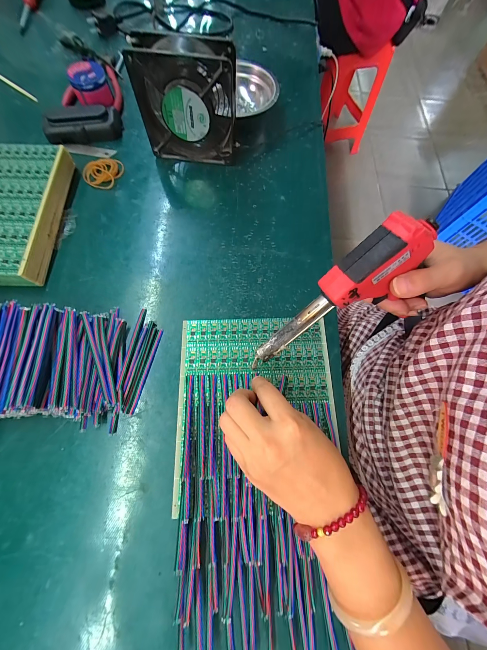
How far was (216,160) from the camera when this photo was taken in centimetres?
36.7

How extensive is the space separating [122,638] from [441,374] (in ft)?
1.140

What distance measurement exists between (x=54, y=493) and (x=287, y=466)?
0.736 feet

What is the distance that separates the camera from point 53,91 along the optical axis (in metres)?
0.402

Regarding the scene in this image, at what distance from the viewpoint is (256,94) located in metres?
0.402

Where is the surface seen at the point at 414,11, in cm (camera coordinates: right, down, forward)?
(63.4, -116.2, 91.7)

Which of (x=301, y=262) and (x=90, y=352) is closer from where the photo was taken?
(x=90, y=352)

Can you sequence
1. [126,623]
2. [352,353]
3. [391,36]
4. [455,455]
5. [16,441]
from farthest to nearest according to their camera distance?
[391,36]
[352,353]
[16,441]
[126,623]
[455,455]

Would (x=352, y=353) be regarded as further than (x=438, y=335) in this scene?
Yes

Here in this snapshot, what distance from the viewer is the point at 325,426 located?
0.258 metres

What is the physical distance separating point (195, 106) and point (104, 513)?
0.453 metres

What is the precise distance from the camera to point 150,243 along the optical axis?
0.326 meters

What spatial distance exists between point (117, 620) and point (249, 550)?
0.400 feet

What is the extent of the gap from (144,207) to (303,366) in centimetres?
30.0

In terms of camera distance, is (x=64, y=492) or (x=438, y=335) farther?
(x=64, y=492)

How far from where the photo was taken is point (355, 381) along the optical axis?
349 millimetres

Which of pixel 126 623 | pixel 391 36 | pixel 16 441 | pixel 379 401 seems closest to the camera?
pixel 126 623

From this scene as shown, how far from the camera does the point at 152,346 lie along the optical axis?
282mm

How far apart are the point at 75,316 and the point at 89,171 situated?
23.0 cm

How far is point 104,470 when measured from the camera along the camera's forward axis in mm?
242

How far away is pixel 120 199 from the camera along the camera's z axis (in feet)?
1.133

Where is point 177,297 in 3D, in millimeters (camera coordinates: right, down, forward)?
(-81, -33, 303)

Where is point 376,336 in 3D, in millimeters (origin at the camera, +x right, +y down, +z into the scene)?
(211, 19, 393)
